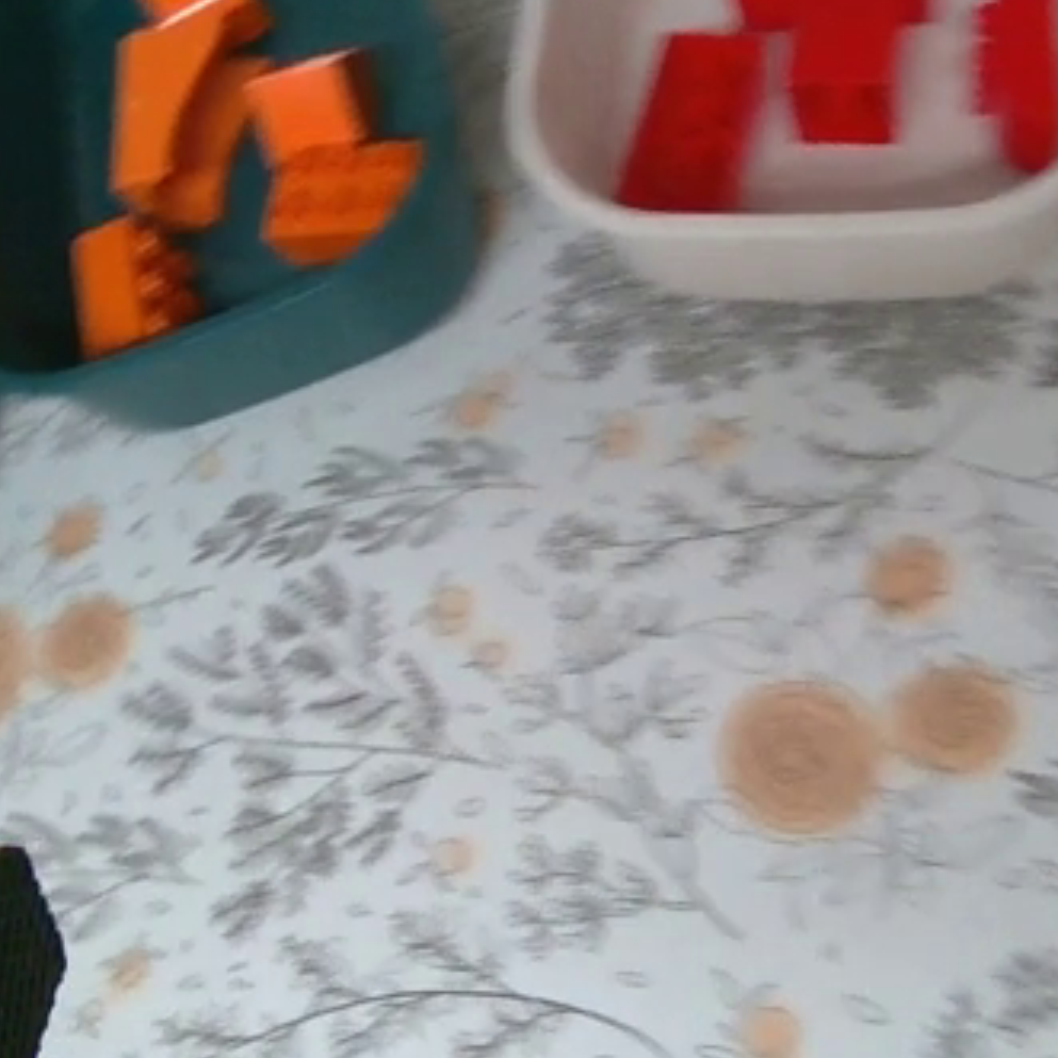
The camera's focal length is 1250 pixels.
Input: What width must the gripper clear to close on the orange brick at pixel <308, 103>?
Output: 3.8 centimeters
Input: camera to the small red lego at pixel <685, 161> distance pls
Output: 36.7 centimeters
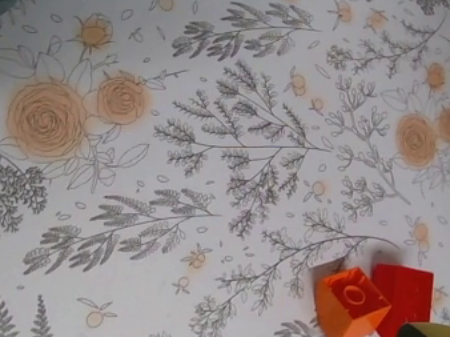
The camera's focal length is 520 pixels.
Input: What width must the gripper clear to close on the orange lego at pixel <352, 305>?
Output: 4.0 centimeters
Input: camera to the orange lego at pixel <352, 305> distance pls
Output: 30.1 centimeters
